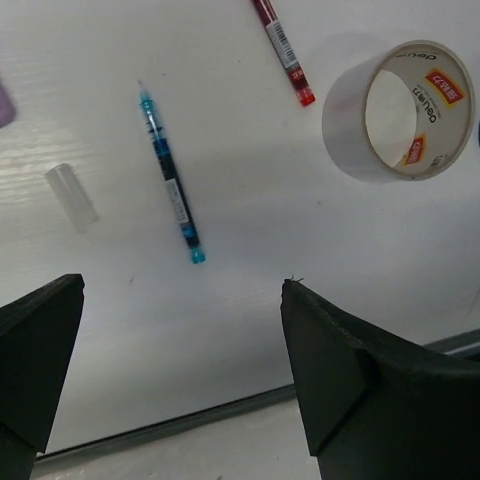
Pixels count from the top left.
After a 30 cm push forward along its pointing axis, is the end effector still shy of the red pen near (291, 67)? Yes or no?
no

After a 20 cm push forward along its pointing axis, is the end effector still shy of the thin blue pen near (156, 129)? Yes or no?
no

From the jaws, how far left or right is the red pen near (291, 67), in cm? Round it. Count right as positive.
7

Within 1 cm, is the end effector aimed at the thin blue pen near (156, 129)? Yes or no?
no

